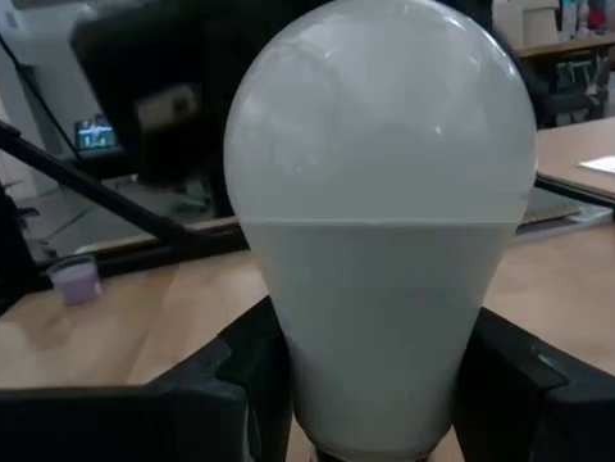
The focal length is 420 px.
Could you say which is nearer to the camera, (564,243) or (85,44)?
(85,44)

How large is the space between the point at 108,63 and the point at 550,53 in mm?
2779

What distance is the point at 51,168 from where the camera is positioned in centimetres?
51.6

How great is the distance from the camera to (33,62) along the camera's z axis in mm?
3665

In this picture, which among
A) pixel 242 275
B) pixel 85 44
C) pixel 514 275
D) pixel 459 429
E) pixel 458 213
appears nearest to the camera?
pixel 458 213

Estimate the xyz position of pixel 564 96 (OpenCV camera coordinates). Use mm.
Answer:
(1583, -825, 2480)

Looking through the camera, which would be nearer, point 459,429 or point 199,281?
point 459,429

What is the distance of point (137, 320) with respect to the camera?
423 millimetres

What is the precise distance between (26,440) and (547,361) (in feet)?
0.224

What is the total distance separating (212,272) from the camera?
0.505 meters

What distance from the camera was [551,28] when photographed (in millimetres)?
2331

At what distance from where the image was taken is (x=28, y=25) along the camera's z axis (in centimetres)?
358.8

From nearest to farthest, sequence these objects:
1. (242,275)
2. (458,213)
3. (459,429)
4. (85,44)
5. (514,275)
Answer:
(458,213)
(459,429)
(85,44)
(514,275)
(242,275)

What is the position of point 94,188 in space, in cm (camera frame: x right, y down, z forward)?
(-26.3, -5.3, 52.6)

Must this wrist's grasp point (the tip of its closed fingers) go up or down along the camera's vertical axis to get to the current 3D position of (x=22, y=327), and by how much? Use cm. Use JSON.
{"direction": "down", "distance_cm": 8.4}

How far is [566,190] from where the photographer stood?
0.530 metres

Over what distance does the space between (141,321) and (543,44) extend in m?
2.691

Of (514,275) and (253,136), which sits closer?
(253,136)

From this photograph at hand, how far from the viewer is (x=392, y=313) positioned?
6.6 cm

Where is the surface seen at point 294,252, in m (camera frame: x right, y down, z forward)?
(-0.002, 0.003, 0.065)

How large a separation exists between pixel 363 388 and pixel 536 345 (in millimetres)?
31

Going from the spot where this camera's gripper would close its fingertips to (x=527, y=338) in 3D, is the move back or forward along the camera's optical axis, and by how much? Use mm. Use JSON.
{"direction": "back", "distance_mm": 35}

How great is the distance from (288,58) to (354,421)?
0.213 ft

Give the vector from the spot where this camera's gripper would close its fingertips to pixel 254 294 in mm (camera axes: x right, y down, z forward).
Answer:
(-70, 46, 326)

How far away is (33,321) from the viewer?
0.462 meters

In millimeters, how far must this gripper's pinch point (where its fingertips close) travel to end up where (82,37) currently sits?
110
